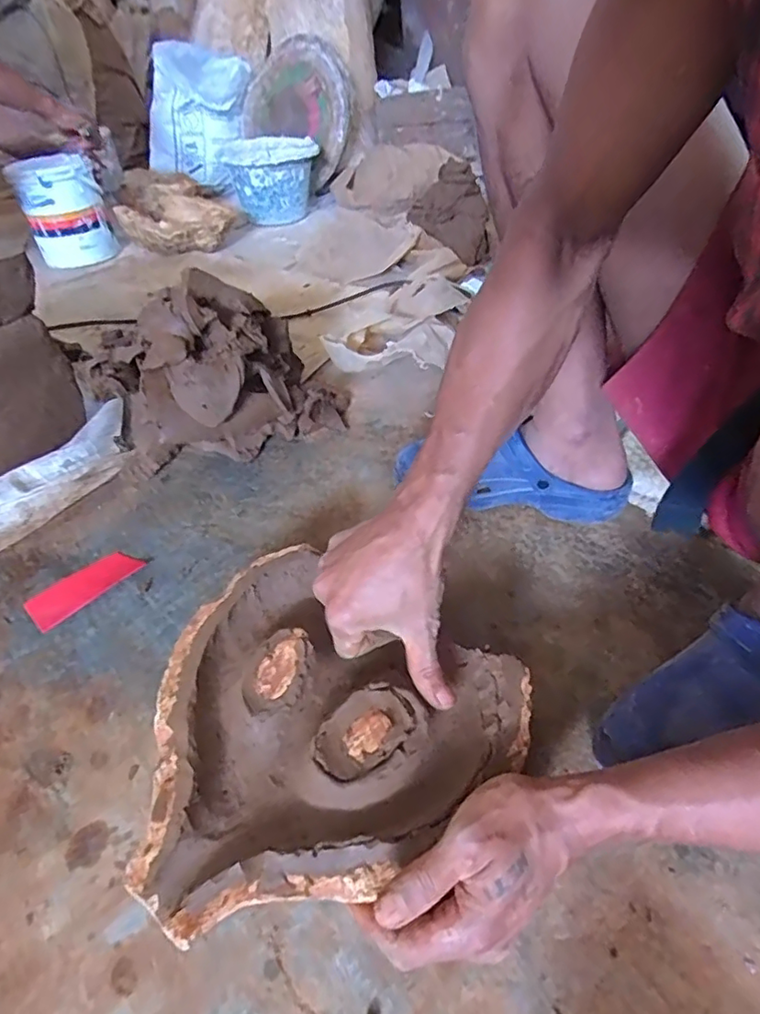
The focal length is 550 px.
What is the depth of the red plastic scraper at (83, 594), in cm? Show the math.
Endpoints: (36, 628), (142, 559)
Real size ~ 13.2 cm
Size in the image = sqrt((142 - 36)**2 + (628 - 559)**2) = 126 px
Depth = focal length * real size / size in the image = 550 * 13.2 / 126 = 57.6 cm
